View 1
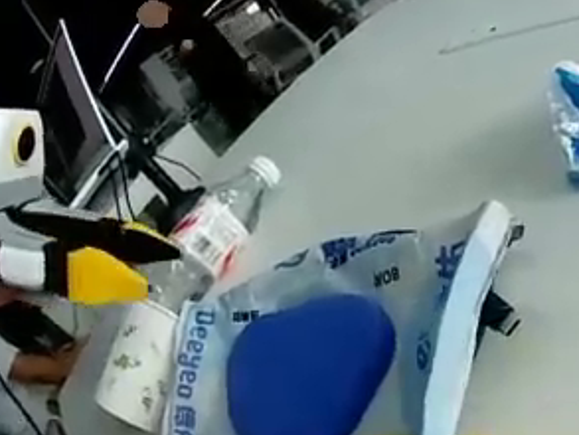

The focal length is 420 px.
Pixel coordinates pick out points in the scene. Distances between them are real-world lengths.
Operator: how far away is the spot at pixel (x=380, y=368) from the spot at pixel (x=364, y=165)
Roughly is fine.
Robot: 220 millimetres.
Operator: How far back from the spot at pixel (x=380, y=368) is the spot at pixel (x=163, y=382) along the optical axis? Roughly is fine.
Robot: 117 millimetres.
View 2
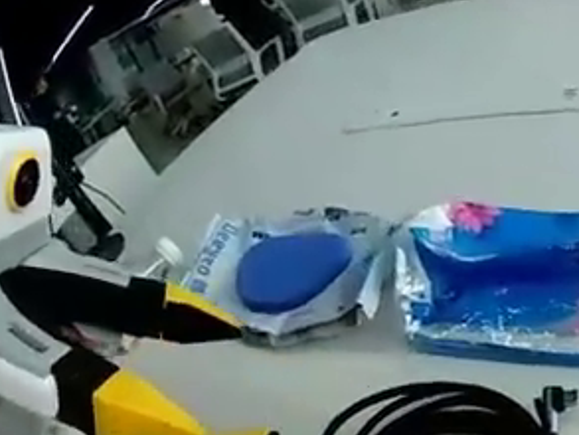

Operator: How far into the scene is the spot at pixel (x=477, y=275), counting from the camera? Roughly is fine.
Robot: 210 millimetres.
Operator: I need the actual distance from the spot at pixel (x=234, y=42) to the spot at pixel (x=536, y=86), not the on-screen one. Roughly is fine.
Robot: 2922 millimetres.
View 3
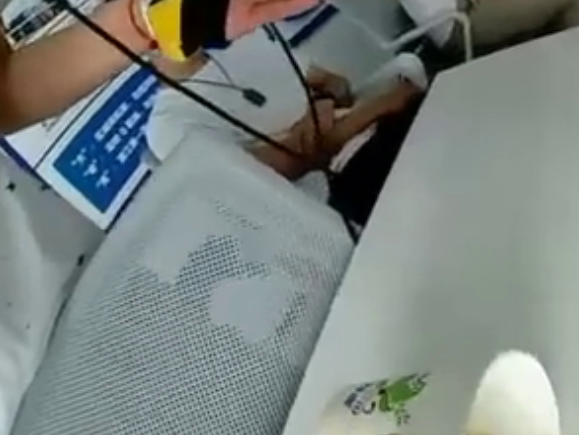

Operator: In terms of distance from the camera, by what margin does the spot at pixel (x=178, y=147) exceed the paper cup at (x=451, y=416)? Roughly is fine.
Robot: 227 millimetres.
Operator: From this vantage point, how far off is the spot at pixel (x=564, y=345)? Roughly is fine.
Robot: 147 millimetres.
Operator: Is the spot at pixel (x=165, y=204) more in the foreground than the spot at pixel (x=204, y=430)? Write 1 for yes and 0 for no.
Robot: 0
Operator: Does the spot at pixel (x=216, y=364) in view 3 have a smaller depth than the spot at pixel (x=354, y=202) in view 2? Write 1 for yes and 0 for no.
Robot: 1
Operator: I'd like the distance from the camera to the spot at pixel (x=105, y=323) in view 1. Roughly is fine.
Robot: 572 millimetres.
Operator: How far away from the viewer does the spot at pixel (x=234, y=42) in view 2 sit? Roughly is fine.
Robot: 2950 millimetres.
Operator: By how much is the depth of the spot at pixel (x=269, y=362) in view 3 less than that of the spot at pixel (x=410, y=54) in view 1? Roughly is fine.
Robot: 213 millimetres.
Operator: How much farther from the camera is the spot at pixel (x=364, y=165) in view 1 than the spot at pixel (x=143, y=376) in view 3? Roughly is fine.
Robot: 61 millimetres.
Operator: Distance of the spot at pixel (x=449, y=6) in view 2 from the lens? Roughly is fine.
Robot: 805 millimetres.
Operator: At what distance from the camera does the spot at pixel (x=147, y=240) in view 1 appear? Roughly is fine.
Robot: 289 millimetres.
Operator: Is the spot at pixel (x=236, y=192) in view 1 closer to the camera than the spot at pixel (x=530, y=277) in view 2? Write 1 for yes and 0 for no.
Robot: 0
